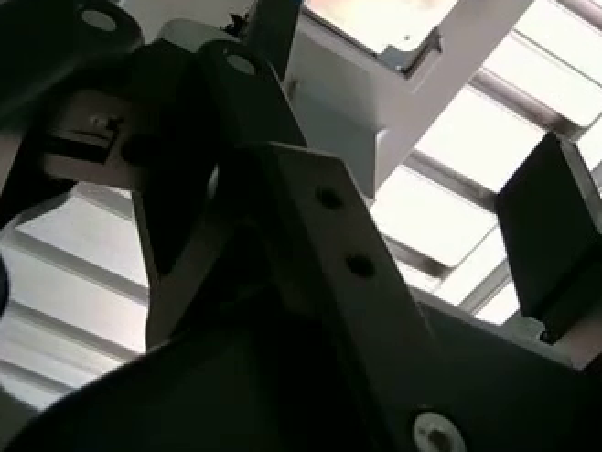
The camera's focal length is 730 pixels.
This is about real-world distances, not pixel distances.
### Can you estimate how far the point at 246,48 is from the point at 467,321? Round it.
About 2 in

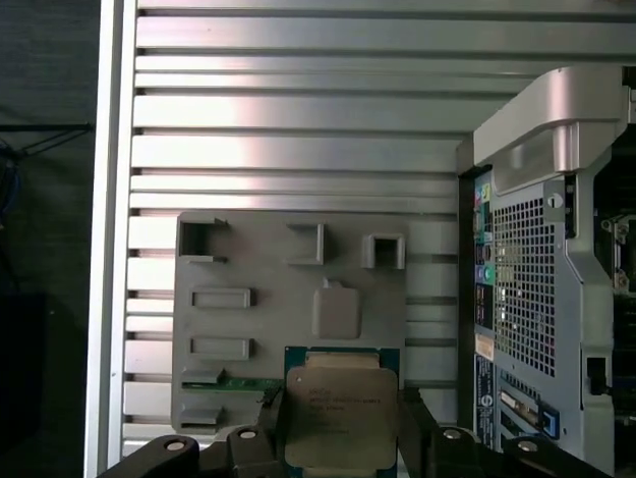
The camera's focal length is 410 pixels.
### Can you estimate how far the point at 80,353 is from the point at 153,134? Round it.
About 42 in

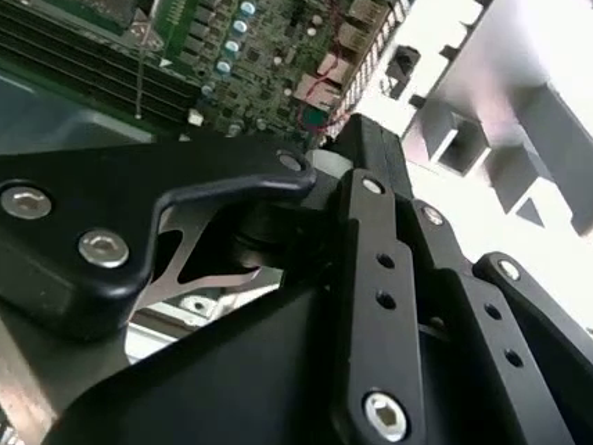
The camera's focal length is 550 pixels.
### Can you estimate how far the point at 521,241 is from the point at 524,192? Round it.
About 4 in

